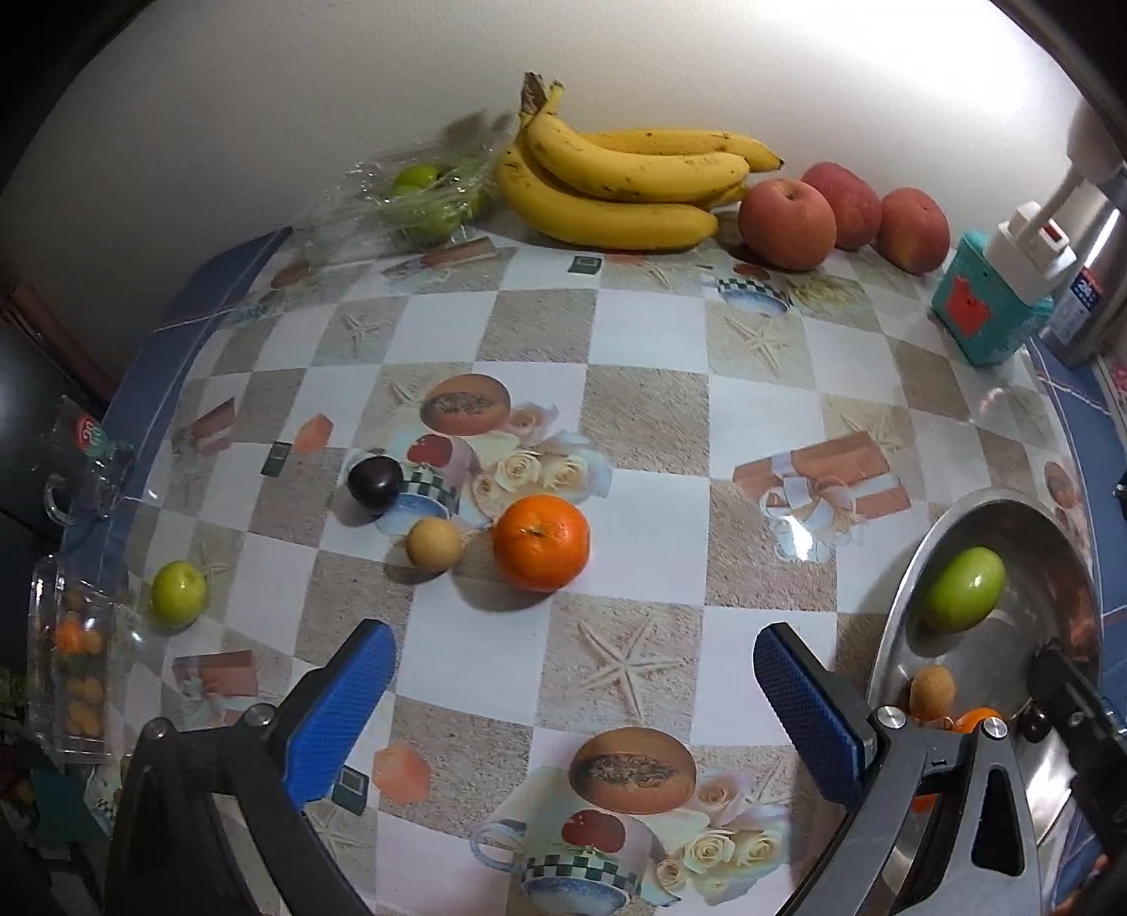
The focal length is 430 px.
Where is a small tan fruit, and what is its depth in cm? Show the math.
Pixel: (436, 548)
Opposite edges: (434, 518), (434, 572)
Size in pixels = 572 − 518 = 54 px
Actual size ≈ 2.4 cm
Depth = focal length × actual size / size in pixels = 430 × 2.4 / 54 = 19.1 cm
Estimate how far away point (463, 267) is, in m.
0.281
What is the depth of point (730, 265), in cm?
25.9
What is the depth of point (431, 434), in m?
0.227
